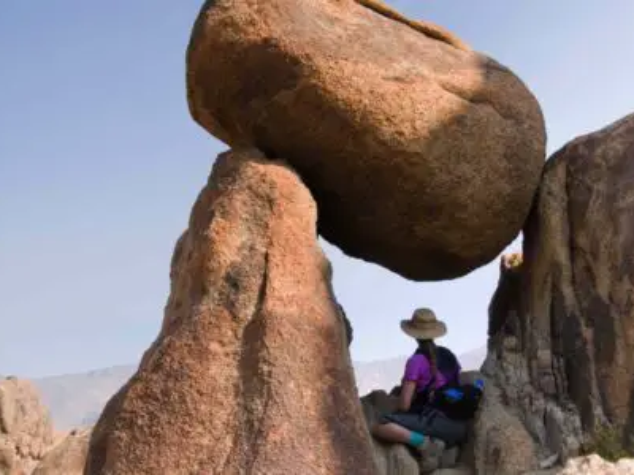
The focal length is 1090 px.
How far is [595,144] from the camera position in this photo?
804cm

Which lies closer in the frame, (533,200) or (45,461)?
(533,200)

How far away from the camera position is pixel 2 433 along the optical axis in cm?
1857

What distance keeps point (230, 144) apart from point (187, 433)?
8.83ft

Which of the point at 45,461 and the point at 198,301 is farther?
the point at 45,461

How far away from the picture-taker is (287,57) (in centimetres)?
726

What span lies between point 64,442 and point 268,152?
180 inches

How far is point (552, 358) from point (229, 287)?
2.60 meters

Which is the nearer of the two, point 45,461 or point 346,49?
point 346,49

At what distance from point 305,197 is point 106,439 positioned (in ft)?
6.41

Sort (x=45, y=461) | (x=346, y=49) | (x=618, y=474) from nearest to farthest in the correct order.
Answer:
(x=618, y=474) → (x=346, y=49) → (x=45, y=461)

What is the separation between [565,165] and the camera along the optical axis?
817cm

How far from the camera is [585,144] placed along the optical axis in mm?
8117

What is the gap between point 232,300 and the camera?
21.6 feet

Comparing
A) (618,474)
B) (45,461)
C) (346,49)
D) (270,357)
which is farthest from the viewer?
(45,461)

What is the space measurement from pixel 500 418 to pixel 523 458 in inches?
16.7

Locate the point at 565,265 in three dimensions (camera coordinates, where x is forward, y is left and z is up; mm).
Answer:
(7902, -1813, -203)

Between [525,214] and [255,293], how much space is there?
101 inches

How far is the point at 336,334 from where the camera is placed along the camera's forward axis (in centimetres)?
655

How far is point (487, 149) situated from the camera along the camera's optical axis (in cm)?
771

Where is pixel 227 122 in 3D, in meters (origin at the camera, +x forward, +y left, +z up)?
(7.95, 0.65, 0.84)

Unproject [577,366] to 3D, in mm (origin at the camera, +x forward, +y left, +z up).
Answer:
(7550, -1821, -903)

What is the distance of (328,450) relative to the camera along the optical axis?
599 centimetres
